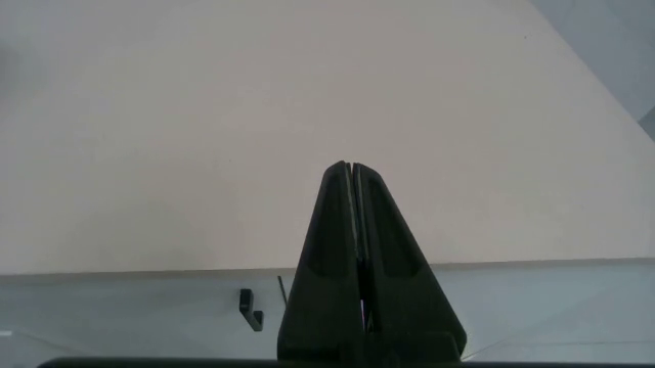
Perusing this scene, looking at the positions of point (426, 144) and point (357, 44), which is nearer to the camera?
point (426, 144)

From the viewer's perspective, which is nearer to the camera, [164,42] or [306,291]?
[306,291]

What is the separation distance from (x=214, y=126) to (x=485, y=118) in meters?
0.29

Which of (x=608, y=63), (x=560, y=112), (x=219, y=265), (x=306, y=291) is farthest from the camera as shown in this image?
(x=608, y=63)

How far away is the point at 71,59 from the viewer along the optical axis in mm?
405

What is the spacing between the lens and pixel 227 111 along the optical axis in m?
0.36

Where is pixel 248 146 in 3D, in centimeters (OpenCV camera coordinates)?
(-7.7, -3.6, 33.3)

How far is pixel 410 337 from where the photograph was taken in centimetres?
6.2

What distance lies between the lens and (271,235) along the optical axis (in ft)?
0.93

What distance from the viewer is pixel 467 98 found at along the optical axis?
0.38 meters

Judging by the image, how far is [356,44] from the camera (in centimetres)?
43.4

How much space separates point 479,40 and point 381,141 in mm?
231

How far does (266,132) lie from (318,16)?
0.23m

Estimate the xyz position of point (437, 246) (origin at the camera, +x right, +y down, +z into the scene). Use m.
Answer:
(0.093, 0.053, 0.278)

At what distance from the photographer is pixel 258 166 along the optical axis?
32.0 centimetres

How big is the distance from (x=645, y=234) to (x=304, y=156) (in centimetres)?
30.7

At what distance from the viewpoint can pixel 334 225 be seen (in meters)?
0.09

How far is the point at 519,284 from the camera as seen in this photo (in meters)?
0.32

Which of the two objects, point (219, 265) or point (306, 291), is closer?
point (306, 291)

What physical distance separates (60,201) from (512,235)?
0.39 m

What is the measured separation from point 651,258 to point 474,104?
8.14 inches

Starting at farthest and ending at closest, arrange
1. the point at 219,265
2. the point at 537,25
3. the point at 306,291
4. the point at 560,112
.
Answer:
the point at 537,25 > the point at 560,112 > the point at 219,265 > the point at 306,291

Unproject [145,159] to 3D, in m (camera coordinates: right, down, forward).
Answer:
(-0.173, -0.022, 0.320)
